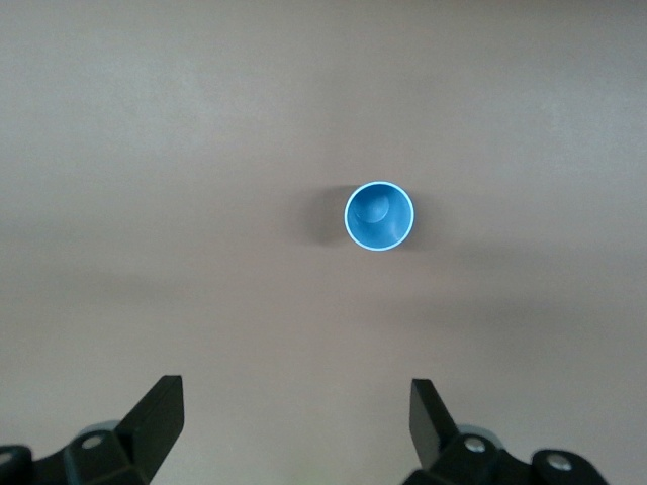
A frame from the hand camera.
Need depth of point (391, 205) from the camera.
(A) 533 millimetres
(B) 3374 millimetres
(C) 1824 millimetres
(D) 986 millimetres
(A) 533 millimetres
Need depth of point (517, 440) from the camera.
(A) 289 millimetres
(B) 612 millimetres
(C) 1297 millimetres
(B) 612 millimetres
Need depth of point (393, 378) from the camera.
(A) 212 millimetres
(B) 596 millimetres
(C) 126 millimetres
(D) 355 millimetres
(B) 596 millimetres
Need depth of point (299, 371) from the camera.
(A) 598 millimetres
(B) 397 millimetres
(A) 598 millimetres
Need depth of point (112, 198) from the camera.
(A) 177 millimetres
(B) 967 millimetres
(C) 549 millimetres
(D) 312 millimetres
(C) 549 millimetres
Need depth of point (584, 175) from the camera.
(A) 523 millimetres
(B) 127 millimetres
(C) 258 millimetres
(A) 523 millimetres
